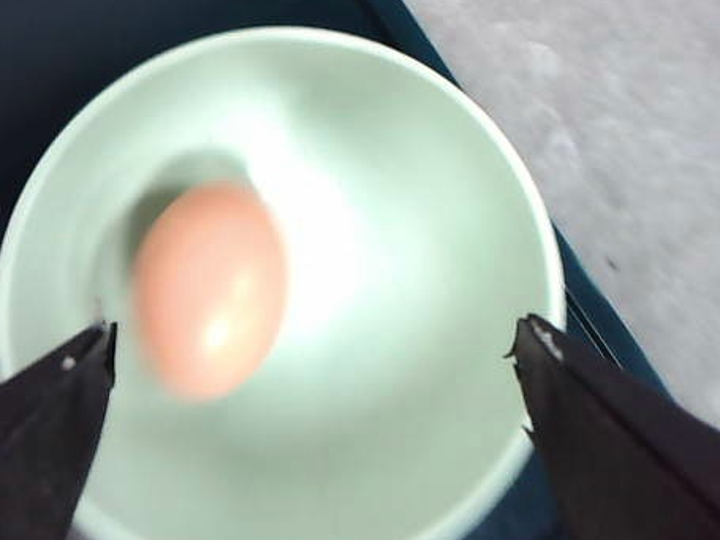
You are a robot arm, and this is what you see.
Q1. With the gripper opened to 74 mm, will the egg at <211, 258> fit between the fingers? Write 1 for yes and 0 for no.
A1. 1

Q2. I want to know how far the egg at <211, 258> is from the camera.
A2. 20.3 cm

